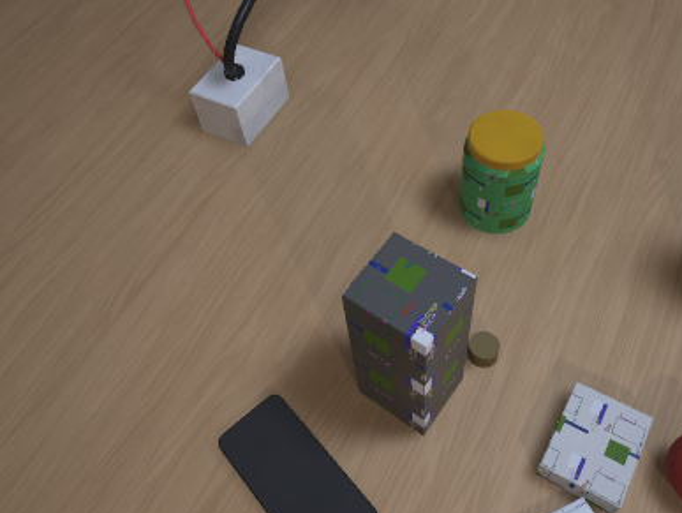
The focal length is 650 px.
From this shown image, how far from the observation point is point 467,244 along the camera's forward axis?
0.742 m

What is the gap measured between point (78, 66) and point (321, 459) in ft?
2.382

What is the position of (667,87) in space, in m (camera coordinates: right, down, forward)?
(0.415, -0.217, 0.844)

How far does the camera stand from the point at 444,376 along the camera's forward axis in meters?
0.575

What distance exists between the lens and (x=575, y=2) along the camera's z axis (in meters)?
0.953

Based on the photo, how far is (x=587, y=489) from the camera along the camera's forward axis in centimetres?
56.6

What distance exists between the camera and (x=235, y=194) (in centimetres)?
81.4

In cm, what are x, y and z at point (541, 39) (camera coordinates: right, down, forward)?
(28.1, -30.5, 91.6)

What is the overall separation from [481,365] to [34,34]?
89.4 cm

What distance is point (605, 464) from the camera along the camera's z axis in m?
0.575

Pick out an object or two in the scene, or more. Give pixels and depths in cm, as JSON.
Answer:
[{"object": "cylinder", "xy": [483, 349], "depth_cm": 64.8}, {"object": "box", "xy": [594, 448], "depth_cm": 58.3}, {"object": "phone", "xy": [298, 485], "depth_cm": 60.6}]

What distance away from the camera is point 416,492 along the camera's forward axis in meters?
0.602

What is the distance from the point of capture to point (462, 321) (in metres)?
0.527
